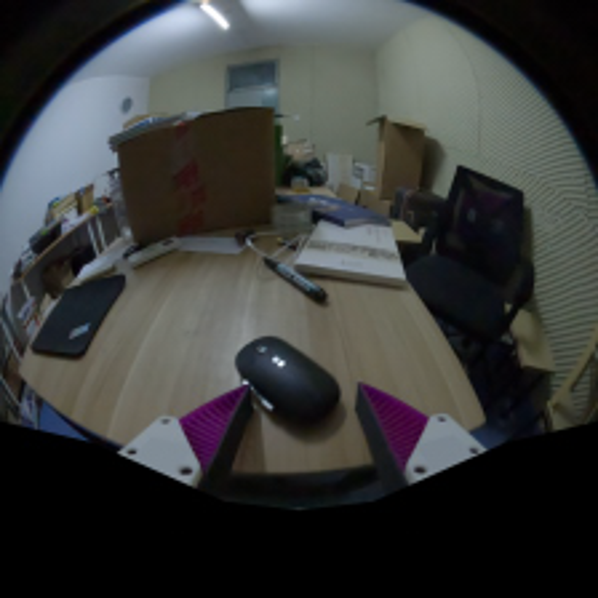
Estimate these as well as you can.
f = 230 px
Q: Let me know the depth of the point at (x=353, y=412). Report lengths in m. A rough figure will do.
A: The point at (x=353, y=412) sits about 0.18 metres away.
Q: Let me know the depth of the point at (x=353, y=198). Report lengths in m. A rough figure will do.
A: The point at (x=353, y=198) sits about 2.56 metres away.
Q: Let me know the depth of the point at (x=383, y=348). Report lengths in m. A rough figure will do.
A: The point at (x=383, y=348) sits about 0.24 metres away.
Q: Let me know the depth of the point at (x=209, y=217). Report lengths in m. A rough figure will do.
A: The point at (x=209, y=217) sits about 0.53 metres away.
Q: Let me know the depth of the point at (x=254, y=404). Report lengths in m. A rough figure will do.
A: The point at (x=254, y=404) sits about 0.19 metres away.
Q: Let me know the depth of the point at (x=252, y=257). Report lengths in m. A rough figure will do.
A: The point at (x=252, y=257) sits about 0.42 metres away.
